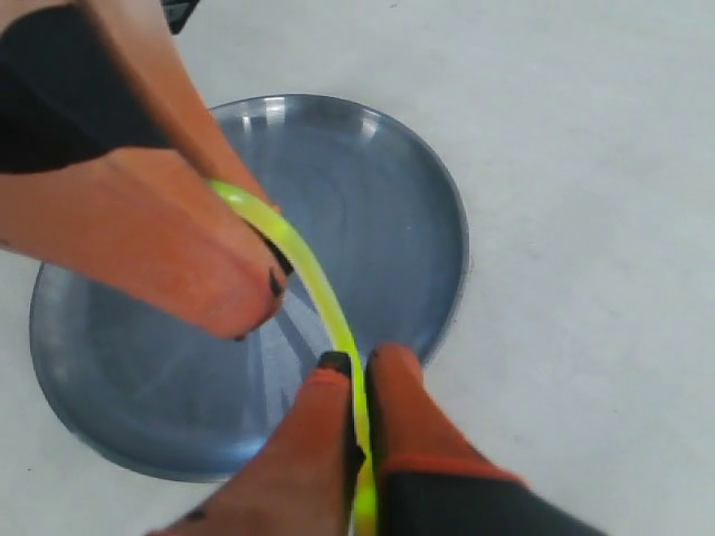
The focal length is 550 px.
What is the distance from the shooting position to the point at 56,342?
32.0 cm

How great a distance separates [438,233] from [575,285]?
0.079m

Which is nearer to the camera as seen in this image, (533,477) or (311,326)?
(533,477)

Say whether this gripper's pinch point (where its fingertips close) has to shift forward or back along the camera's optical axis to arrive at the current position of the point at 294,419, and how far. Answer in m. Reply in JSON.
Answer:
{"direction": "back", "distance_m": 0.033}

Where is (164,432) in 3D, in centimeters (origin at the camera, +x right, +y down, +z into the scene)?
(-9.7, 9.5, 28.2)

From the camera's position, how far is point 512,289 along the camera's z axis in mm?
304

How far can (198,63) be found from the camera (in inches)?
18.24

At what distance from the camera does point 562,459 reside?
0.255 meters

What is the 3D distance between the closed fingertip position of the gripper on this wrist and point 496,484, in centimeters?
5.2

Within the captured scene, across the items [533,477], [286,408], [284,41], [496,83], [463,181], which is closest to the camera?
[533,477]

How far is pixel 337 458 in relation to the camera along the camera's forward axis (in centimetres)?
7.7

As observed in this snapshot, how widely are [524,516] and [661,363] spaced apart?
247 mm

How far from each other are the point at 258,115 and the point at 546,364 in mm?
246

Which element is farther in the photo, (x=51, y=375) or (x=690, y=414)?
(x=51, y=375)

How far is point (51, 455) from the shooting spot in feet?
0.973

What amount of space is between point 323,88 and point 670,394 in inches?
11.90

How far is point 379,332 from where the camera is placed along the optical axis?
294 mm

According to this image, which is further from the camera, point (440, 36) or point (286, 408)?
point (440, 36)

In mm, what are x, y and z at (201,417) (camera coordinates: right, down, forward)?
(-79, 89, 285)

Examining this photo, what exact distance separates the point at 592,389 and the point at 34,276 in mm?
345

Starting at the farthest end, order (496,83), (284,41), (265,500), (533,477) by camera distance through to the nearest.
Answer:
(284,41)
(496,83)
(533,477)
(265,500)

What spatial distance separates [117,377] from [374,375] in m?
0.248

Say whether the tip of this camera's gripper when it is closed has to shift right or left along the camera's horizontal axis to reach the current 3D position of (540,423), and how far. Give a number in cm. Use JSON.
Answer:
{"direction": "right", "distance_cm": 8.6}

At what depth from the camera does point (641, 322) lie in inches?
11.16

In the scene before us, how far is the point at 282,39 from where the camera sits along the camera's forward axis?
46.3 centimetres

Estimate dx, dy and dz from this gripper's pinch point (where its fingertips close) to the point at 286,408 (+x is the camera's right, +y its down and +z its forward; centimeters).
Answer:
(-3.7, 4.9, 16.0)

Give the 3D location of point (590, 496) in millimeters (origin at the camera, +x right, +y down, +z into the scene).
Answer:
(103, 111, 245)
